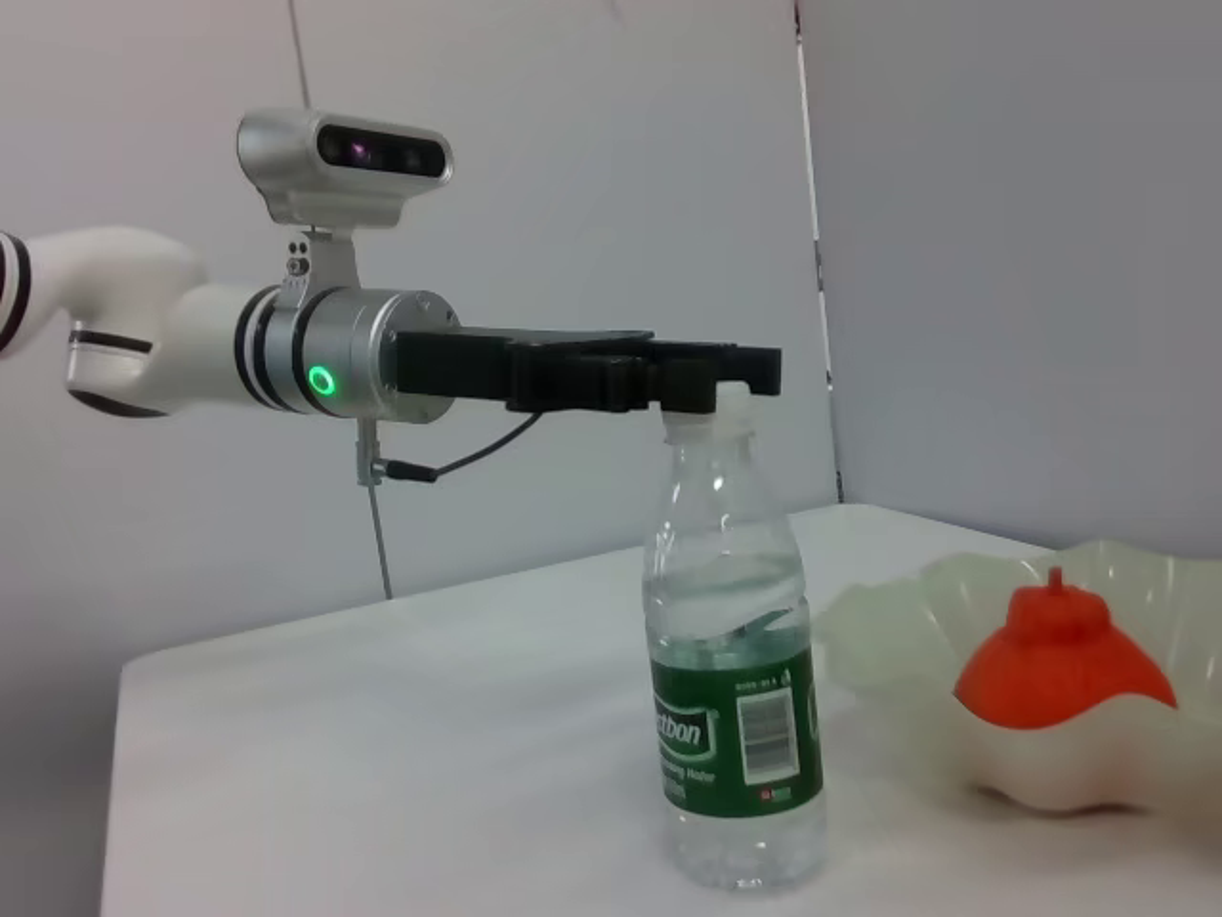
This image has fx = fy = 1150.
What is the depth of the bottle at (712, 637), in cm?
40.0
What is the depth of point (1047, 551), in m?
0.804
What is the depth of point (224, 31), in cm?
77.7
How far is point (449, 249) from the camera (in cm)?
86.1
